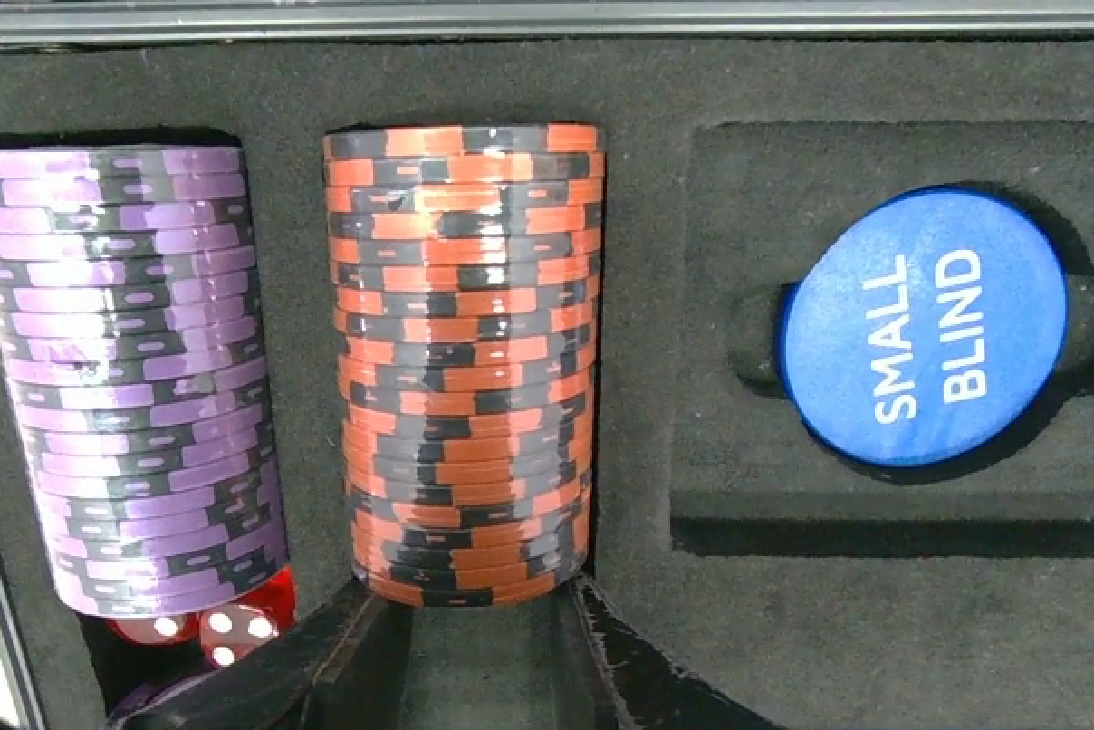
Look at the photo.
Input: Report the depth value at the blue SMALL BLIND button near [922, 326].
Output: That's 133 millimetres.
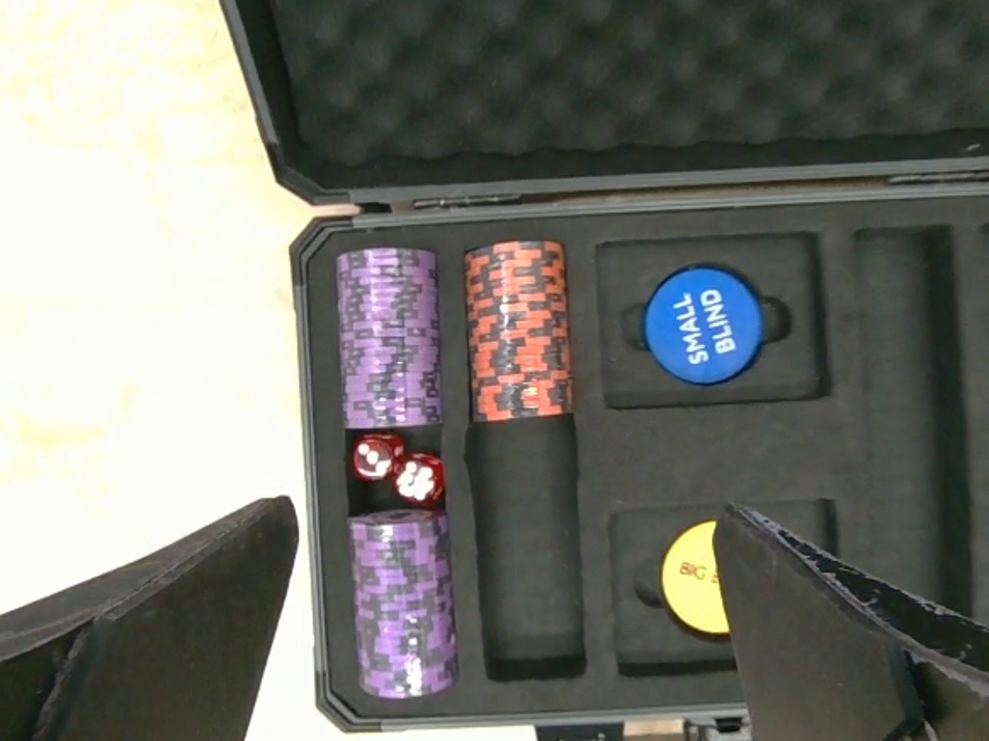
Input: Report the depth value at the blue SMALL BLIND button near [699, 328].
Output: That's 308 millimetres.
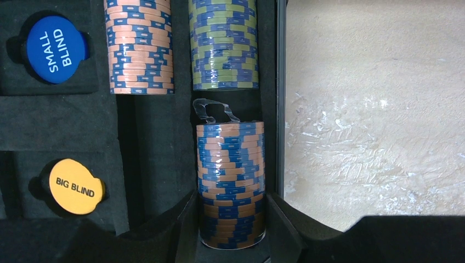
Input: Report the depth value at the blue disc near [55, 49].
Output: That's 175 millimetres.
